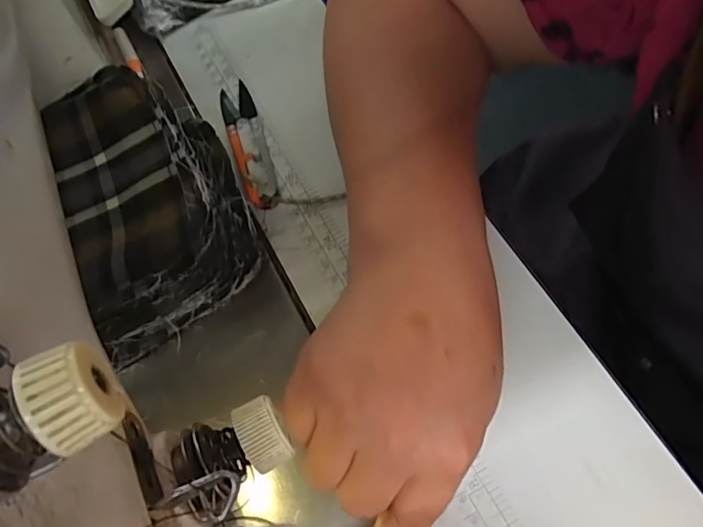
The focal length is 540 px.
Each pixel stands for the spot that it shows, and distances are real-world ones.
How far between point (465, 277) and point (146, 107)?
0.573ft

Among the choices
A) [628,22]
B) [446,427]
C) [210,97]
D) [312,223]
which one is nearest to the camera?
[446,427]

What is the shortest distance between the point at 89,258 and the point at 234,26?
8.54 inches

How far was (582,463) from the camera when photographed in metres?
0.263

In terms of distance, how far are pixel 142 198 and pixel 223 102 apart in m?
0.125

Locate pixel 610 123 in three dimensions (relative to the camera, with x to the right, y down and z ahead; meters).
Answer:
(0.237, -0.129, 0.494)

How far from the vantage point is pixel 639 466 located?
0.865 ft

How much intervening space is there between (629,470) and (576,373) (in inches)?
1.99

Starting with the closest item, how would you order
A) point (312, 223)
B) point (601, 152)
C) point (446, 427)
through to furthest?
point (446, 427) < point (312, 223) < point (601, 152)

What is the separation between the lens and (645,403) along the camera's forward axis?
0.390m

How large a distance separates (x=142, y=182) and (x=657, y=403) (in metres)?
0.372

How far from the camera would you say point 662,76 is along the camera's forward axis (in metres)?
0.253

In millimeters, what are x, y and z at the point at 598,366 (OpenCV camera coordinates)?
(129, 54, 283)

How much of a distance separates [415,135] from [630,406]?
17.7 cm

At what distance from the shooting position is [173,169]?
258mm

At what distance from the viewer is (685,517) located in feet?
0.823

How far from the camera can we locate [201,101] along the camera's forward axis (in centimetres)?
36.0

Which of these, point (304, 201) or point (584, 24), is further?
point (304, 201)

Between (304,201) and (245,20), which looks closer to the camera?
(304,201)

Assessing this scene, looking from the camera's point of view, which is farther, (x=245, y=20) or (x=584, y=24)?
(x=245, y=20)

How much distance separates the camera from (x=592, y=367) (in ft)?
0.923

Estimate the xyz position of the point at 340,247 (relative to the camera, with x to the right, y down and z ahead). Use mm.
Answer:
(-6, -10, 314)

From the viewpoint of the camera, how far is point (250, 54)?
14.69 inches
